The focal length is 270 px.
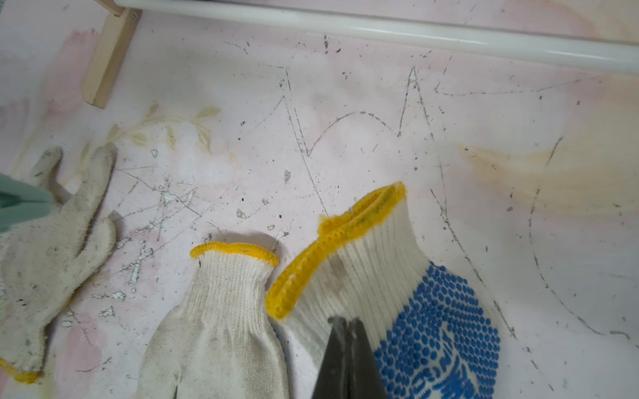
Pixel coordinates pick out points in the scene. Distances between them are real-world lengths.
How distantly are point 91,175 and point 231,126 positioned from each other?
172 mm

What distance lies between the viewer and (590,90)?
0.483 feet

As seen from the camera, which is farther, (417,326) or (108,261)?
(108,261)

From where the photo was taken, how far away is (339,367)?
75mm

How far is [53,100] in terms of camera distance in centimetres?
36.7

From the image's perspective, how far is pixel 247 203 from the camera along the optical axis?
0.235 meters

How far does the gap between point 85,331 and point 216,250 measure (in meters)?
0.177

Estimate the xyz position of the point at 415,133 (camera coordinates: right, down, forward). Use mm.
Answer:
(69, -44, 186)

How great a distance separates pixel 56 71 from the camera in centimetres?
37.5

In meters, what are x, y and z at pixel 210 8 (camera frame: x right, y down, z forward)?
(-0.098, -0.162, 0.247)

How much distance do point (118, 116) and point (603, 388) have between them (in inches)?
17.54

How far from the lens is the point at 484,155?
16.7 cm

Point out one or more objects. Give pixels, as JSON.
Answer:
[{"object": "dotted glove", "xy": [434, 323]}]

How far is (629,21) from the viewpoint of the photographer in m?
0.142

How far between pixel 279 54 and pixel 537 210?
0.226 m

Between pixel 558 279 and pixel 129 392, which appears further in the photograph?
pixel 129 392

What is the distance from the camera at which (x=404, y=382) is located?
9.6 cm

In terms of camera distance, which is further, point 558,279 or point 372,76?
point 372,76
